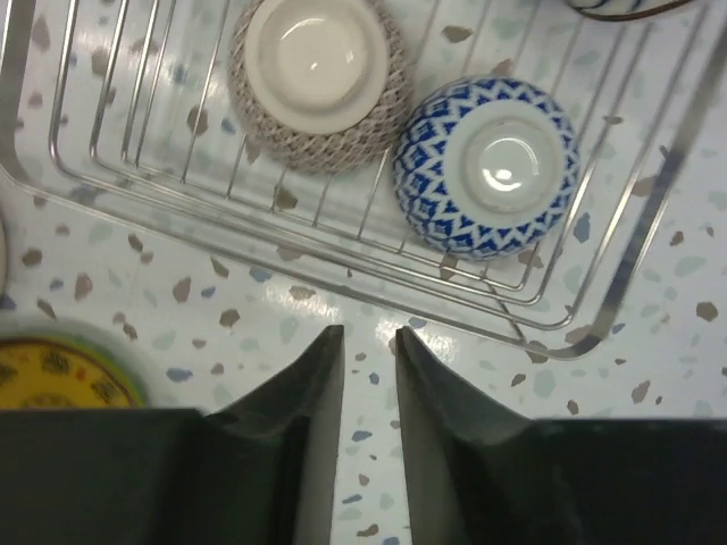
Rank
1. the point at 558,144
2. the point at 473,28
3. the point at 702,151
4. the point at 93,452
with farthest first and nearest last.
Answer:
1. the point at 702,151
2. the point at 473,28
3. the point at 558,144
4. the point at 93,452

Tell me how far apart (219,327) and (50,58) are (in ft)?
0.693

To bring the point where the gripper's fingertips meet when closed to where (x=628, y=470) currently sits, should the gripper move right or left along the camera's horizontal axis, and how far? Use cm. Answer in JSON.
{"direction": "right", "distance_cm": 1.9}

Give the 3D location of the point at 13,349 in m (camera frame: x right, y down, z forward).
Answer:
(-0.256, 0.050, 0.315)

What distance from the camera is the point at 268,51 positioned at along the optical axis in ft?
0.721

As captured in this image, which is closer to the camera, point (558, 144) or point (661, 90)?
point (558, 144)

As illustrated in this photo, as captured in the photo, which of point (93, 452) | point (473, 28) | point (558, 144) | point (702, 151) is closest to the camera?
point (93, 452)

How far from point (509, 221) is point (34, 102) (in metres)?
0.320

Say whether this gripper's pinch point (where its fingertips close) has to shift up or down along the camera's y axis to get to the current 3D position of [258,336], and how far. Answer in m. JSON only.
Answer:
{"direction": "down", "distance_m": 0.025}

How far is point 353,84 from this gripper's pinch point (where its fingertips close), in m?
0.138

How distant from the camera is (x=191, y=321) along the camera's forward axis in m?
0.331

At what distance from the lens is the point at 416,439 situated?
3.86 inches

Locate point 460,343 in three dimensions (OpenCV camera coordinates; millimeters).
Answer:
(67, 49, 342)

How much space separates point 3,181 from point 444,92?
304 mm

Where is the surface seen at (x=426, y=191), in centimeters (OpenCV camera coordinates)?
(3.1, -5.0, 25.5)

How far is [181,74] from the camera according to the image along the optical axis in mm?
297

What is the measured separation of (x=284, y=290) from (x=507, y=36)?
0.768 feet

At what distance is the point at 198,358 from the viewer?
0.337 meters

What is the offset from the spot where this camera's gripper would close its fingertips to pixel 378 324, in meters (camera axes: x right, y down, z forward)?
(0.006, 0.016, 0.188)

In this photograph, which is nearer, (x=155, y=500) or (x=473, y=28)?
(x=155, y=500)

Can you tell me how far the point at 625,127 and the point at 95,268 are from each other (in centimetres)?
39.3

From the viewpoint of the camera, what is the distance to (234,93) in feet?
0.799

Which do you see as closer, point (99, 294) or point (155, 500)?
point (155, 500)

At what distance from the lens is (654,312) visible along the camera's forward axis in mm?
343

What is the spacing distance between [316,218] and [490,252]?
12.5 cm

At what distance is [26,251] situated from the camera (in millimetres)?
316

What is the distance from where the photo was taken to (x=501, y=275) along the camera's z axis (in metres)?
0.333
